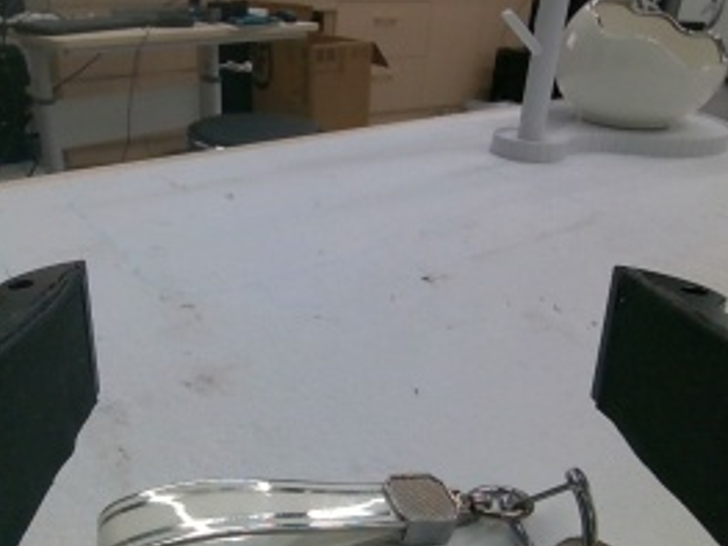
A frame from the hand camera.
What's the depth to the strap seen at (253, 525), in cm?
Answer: About 14.4cm.
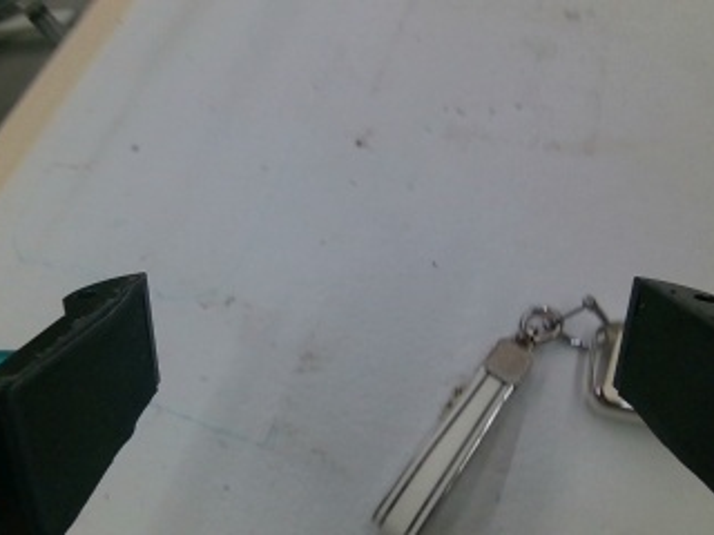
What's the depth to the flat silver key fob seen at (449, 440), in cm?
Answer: About 19.5cm.
